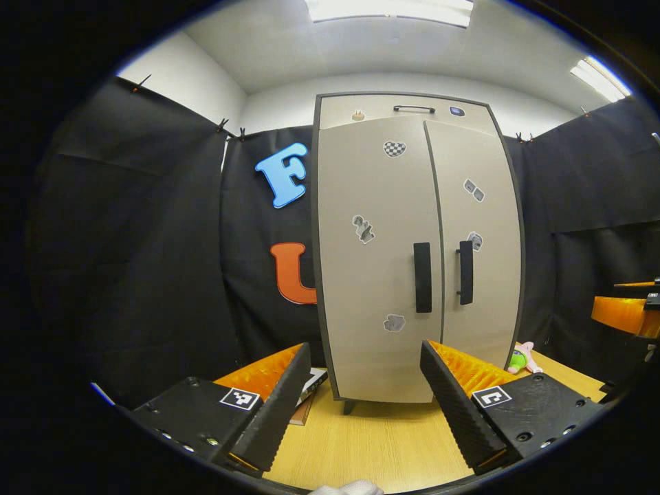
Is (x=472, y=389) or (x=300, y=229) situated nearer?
(x=472, y=389)

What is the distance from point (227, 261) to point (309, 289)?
0.44m

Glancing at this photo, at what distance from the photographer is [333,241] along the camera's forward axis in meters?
0.46

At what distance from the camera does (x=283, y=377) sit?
0.10m

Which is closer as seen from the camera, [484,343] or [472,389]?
[472,389]

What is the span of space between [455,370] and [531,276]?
1.13m

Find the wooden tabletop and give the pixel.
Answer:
(372, 440)

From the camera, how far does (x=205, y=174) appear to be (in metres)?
0.90

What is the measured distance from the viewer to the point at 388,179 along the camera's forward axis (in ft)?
1.29

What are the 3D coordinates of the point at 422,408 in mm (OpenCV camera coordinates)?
(297, 668, 542)

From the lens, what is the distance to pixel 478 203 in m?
0.36

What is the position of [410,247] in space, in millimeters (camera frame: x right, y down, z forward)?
(144, 0, 379)

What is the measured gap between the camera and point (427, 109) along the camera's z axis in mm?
445

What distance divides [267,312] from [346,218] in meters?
0.79

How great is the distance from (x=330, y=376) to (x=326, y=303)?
234 millimetres

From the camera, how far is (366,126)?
16.04 inches

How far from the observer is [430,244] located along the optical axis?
1.179ft
